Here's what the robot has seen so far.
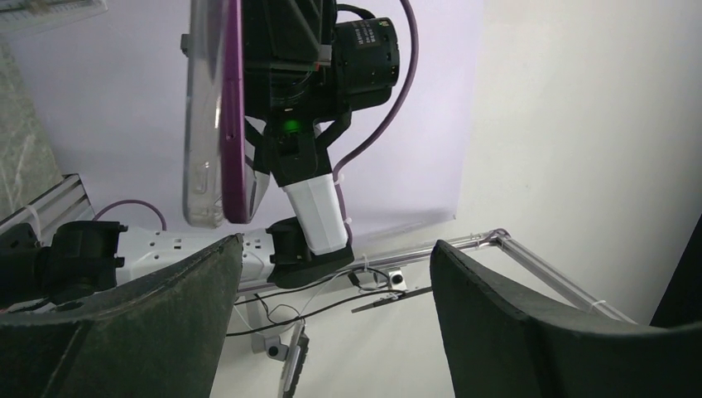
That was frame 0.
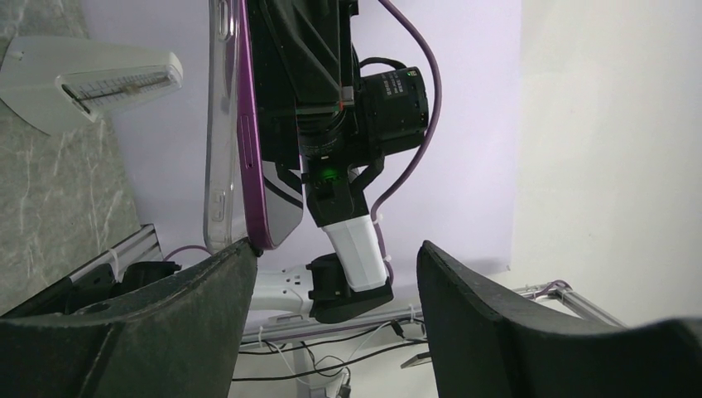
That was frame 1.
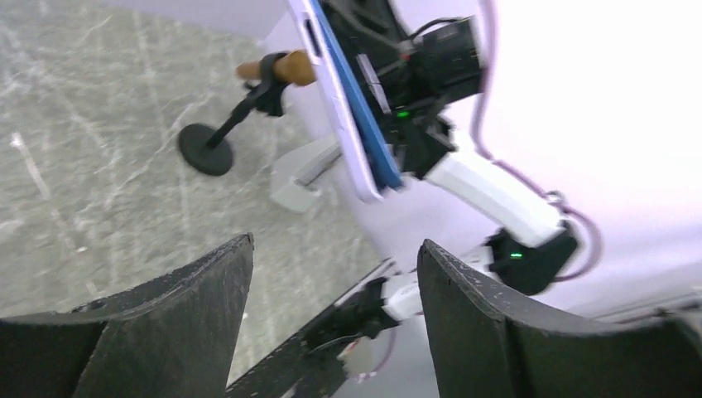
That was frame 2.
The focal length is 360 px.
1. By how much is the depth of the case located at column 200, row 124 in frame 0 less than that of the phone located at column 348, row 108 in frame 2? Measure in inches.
3.3 inches
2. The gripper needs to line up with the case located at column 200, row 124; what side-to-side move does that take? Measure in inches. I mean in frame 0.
1.6 inches to the left
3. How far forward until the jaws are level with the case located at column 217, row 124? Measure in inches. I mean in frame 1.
~0.7 inches
